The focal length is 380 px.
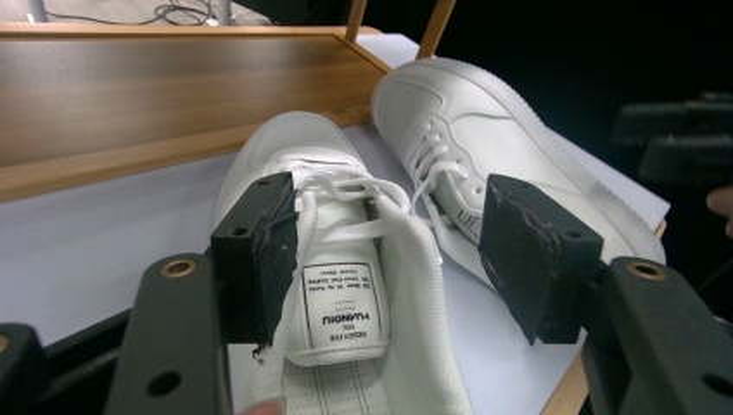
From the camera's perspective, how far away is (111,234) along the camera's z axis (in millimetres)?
225

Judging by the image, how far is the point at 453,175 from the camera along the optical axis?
0.259m

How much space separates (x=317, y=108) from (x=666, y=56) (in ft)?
2.569

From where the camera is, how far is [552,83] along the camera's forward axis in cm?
91.6

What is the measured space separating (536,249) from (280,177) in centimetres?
6.8

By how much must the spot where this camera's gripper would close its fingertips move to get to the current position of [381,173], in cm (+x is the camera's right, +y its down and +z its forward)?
(0.9, -2.7, 24.4)

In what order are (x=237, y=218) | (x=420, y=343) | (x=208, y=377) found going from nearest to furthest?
(x=208, y=377) < (x=237, y=218) < (x=420, y=343)

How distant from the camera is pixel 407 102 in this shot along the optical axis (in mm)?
325

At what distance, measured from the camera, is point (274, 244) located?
0.283 feet

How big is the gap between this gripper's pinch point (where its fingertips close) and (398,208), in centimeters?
5.6

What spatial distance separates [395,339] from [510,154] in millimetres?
156

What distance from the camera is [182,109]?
12.91 inches

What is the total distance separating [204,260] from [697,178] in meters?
0.257

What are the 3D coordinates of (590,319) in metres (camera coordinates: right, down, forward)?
(0.047, 0.023, 0.078)

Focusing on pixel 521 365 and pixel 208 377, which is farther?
pixel 521 365

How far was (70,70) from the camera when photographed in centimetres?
32.2

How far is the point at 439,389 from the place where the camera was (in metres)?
0.136

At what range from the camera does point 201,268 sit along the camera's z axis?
7.2 centimetres

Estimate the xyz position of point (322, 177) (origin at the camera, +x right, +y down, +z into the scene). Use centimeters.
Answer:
(-2.0, -1.4, 17.3)

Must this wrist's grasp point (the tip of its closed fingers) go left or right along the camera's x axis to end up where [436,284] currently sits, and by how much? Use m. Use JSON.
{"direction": "right", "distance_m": 0.022}

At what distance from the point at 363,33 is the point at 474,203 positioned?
48.1 centimetres

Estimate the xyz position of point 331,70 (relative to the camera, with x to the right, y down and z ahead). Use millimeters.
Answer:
(-45, -175, 474)

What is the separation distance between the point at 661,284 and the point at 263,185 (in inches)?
3.48

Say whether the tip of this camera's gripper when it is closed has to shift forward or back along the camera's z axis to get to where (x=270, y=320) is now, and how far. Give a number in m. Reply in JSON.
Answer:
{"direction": "back", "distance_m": 0.024}

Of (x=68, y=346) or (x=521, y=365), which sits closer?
(x=68, y=346)

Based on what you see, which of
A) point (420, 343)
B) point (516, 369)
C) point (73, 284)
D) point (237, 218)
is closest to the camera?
point (237, 218)

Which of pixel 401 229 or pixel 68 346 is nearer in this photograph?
pixel 68 346
